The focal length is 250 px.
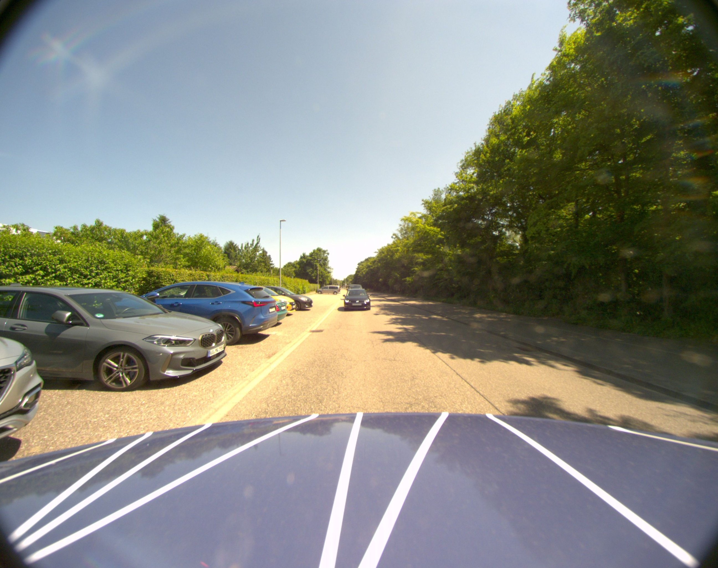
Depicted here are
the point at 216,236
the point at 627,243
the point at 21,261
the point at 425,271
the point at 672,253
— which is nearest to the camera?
the point at 21,261

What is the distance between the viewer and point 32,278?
6.60 meters

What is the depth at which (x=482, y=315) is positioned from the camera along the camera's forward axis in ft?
47.9

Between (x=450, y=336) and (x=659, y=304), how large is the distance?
7726mm

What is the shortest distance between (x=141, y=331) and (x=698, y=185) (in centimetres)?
1245

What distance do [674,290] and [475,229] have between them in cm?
1088

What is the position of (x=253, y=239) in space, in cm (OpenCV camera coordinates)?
(-1209, -538, 2852)

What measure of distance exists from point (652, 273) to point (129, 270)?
1798 cm

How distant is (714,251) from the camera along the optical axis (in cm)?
639

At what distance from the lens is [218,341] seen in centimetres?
472

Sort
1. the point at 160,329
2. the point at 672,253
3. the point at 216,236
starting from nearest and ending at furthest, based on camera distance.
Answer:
1. the point at 160,329
2. the point at 672,253
3. the point at 216,236

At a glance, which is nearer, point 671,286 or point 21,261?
point 21,261

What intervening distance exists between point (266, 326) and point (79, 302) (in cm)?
355

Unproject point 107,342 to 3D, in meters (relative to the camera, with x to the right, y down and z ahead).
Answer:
(-3.57, 0.79, 3.56)

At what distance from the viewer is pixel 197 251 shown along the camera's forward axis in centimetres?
1640

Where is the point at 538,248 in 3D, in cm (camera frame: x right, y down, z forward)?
(876, -185, 1237)

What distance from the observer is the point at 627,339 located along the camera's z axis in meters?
7.97

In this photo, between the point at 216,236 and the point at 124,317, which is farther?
the point at 216,236

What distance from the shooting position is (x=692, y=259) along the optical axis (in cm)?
672

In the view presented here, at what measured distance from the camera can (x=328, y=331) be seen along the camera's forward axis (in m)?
9.91

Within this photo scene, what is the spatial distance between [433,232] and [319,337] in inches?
939

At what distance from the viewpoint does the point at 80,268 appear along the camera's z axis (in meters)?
7.41

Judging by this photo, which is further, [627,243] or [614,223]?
[614,223]
